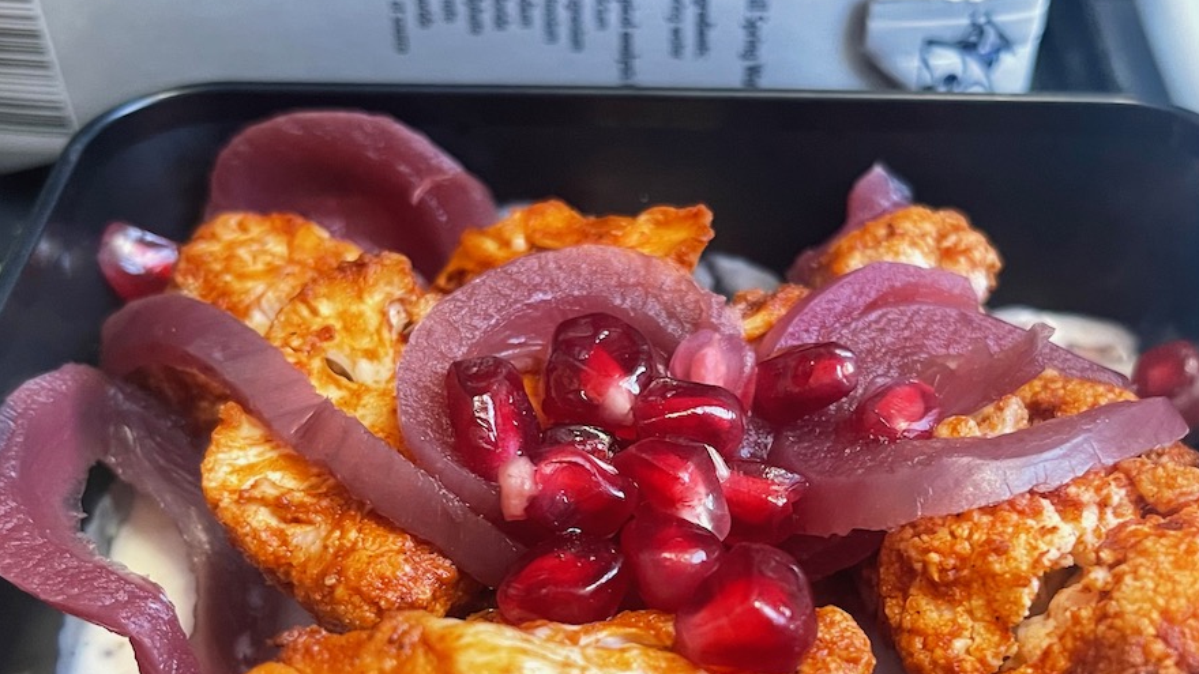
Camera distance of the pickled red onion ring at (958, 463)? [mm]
about 141 millimeters
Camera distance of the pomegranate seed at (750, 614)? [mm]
about 129 millimeters
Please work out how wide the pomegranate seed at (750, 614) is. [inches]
about 0.4 inches
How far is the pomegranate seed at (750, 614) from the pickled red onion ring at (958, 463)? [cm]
about 2.4 centimeters
